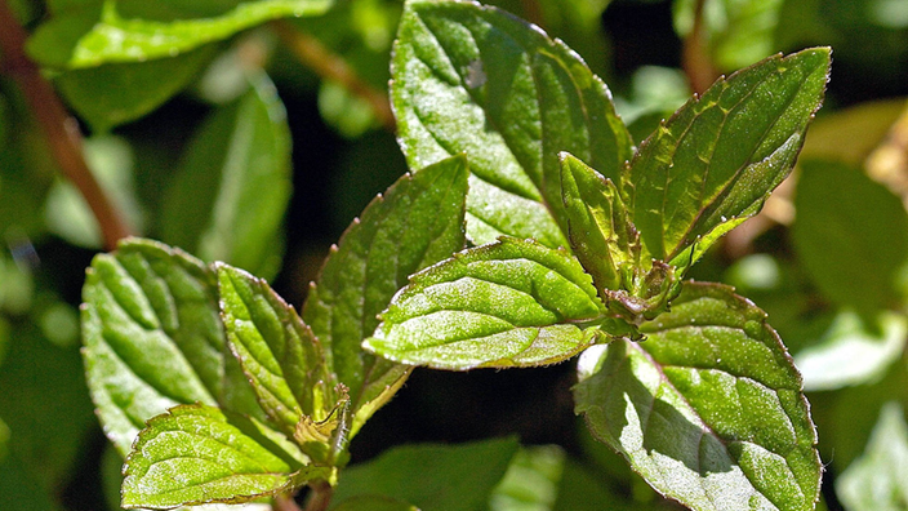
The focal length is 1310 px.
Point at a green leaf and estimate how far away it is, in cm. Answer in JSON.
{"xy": [383, 272], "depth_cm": 18.0}
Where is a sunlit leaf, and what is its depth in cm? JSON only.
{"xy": [490, 310], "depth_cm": 16.3}
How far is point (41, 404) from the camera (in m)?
0.26
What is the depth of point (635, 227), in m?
0.17
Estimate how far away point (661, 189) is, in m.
0.17
